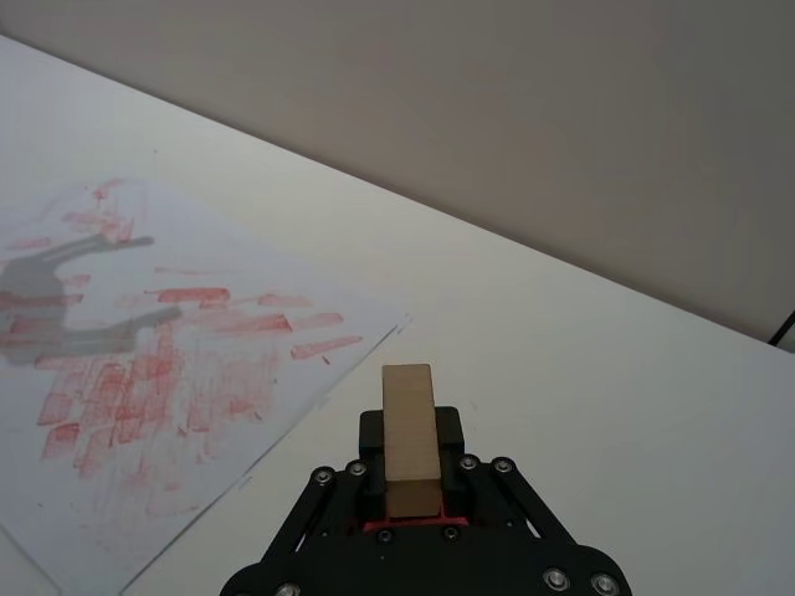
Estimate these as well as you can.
The small pale wooden block at (410, 435): how long, in m? -> 0.048 meters or so.
What would you say the width of the small pale wooden block at (410, 435) is, in m? -> I'd put it at 0.017 meters.
The small pale wooden block at (410, 435) — depth, in m? -> I'd estimate 0.152 meters.
Based on this photo, what's the distance between the small pale wooden block at (410, 435) and the white sheet at (138, 360), in m? -> My estimate is 0.173 meters.
what depth is the white sheet at (138, 360) at
(in m) -> Close to 0.254 meters.
